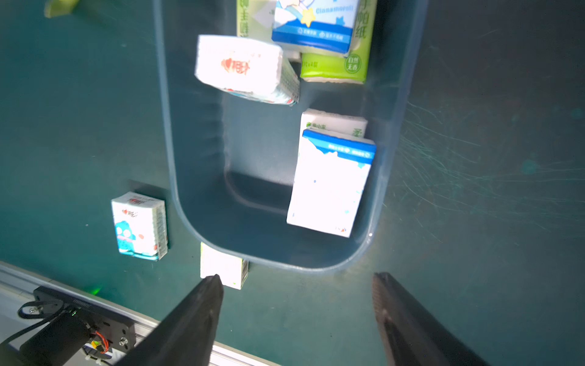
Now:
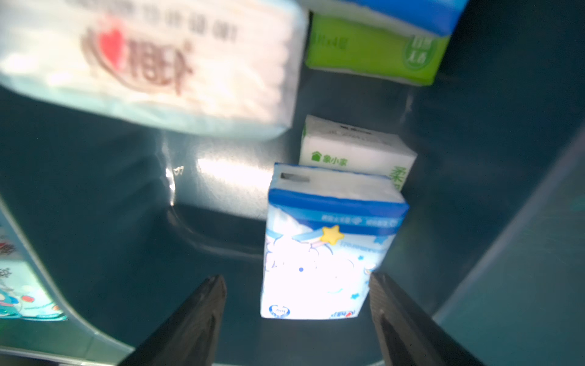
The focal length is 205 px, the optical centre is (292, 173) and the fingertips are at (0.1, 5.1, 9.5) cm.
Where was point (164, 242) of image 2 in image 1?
[222, 191]
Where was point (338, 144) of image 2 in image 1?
[320, 116]
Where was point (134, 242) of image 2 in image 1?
[209, 182]
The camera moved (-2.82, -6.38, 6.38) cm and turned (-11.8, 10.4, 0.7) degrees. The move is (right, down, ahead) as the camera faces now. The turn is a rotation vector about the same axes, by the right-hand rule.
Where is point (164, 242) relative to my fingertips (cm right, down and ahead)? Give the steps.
Match in image 1: (222, 191)
Lens distortion: small
Corrected for the turn = (222, 191) rotated by (11.8, -10.4, -0.7) degrees = (177, 149)
Disparity in y = 149 - 242 = -93 px
Pixels from centre = 149 - 173 = -24 px
Depth = (focal length * move down - pixels from centre * move ahead) / disparity = (205 * (-6.38) - (-24) * 6.38) / (-93) = (-1307.9 - (-153.12)) / (-93) = -1154.78 / (-93) = 12.4 cm
Right of the camera ~ -7.7 cm
Down from the camera ~ 4.0 cm
Offset = (right, down, depth) - fingertips = (-7.7, 4.0, 12.4) - (0.1, 5.1, 9.5) = (-7.8, -1.1, 2.9) cm
Between the fingers? no
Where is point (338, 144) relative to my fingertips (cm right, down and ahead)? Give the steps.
Match in image 1: (320, 116)
Lens distortion: small
Corrected for the turn = (320, 116) rotated by (11.8, -10.4, -0.7) degrees = (282, 67)
Disparity in y = 67 - 144 = -77 px
Pixels from centre = 67 - 173 = -106 px
Depth = (focal length * move down - pixels from centre * move ahead) / disparity = (205 * (-6.38) - (-106) * 6.38) / (-77) = (-1307.9 - (-676.28)) / (-77) = -631.62 / (-77) = 8.2 cm
Right of the camera = (x - centre x) * depth / focal length = (338 - 292) * 8.2 / 205 = 1.8 cm
Down from the camera = (y - centre y) * depth / focal length = (144 - 173) * 8.2 / 205 = -1.2 cm
Offset = (right, down, depth) - fingertips = (1.8, -1.2, 8.2) - (0.1, 5.1, 9.5) = (1.7, -6.3, -1.3) cm
Between the fingers? no
